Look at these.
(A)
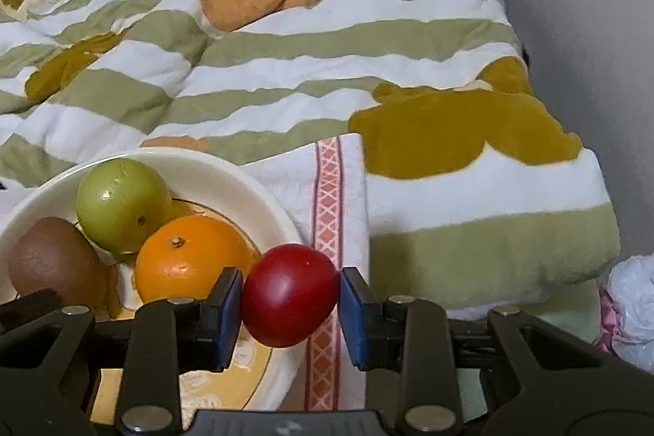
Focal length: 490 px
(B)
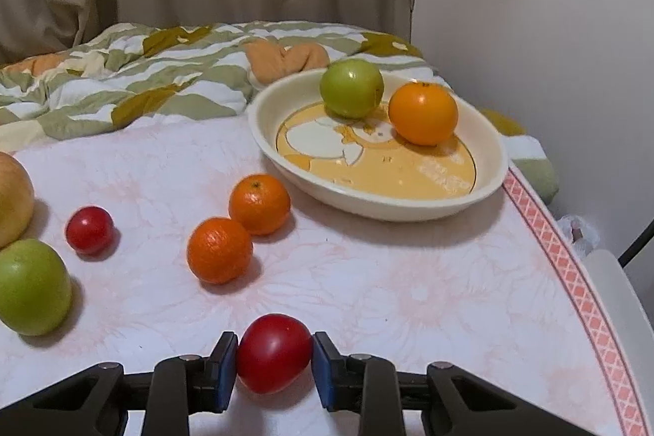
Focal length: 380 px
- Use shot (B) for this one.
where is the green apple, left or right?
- left
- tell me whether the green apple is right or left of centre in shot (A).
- left
